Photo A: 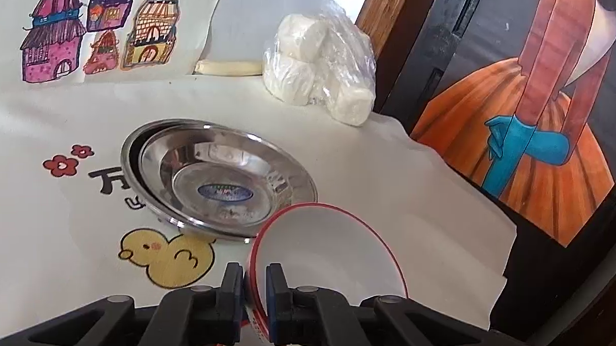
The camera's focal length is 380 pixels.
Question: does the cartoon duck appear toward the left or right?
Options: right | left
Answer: left

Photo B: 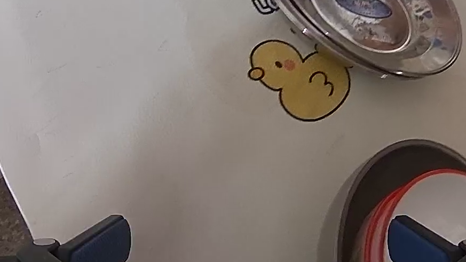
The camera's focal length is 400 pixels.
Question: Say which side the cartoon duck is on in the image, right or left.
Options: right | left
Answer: right

